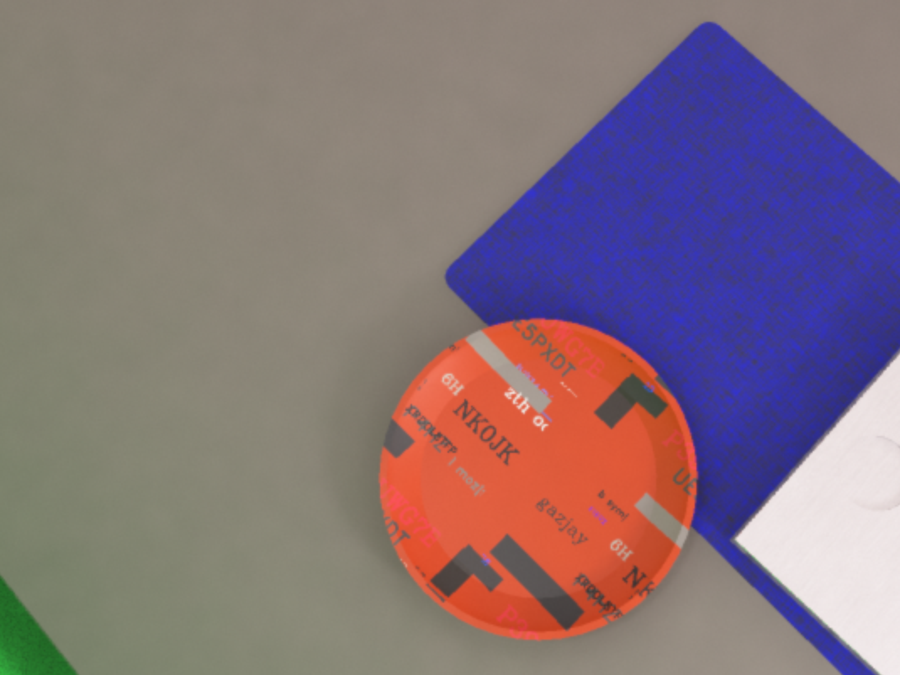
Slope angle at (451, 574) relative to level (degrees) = 31 degrees
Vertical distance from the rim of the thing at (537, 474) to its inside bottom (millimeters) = 14 millimetres
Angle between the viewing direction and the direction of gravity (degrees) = 12 degrees
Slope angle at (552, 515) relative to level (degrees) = 0 degrees
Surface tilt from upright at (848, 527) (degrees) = 90 degrees
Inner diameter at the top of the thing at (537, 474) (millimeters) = 194 millimetres
